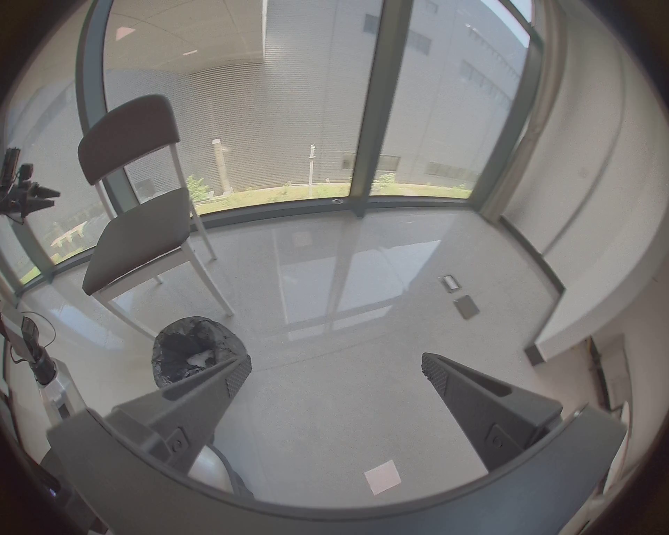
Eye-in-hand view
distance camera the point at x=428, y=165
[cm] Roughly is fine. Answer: 125 centimeters
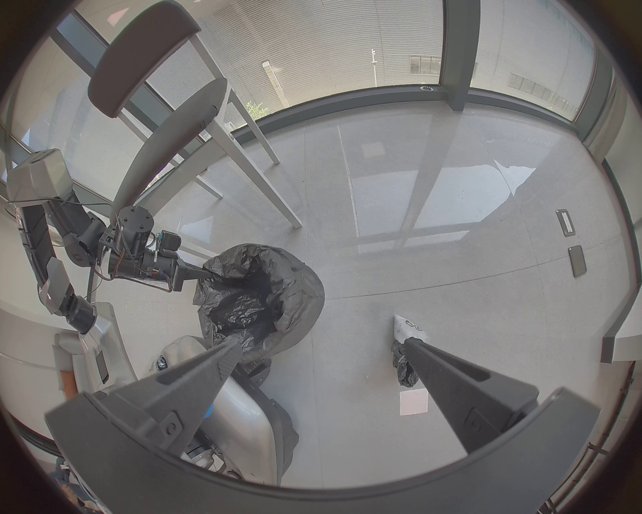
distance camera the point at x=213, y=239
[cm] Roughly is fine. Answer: 71 centimeters
